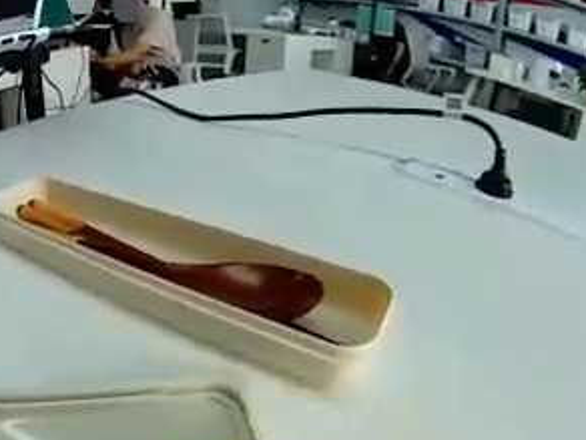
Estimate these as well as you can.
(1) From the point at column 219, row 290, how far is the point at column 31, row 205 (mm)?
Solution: About 161 millimetres
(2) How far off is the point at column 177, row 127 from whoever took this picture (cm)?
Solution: About 45.7 centimetres
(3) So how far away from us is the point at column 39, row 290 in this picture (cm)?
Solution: About 18.4 centimetres
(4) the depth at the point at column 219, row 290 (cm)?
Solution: About 16.7 centimetres
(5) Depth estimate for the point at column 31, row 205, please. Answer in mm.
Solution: About 237 millimetres
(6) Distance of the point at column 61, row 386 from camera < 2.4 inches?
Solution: No
